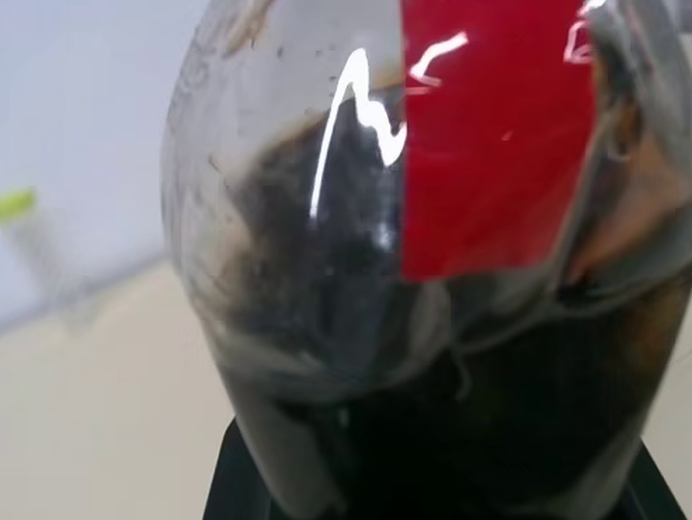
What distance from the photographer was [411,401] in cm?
6.1

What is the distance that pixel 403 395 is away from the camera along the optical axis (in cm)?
6.0

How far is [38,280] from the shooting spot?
471mm

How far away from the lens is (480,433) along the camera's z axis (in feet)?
0.20

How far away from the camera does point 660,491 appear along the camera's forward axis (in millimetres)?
69

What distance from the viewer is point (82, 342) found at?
0.44m

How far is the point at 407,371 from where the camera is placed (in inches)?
2.55
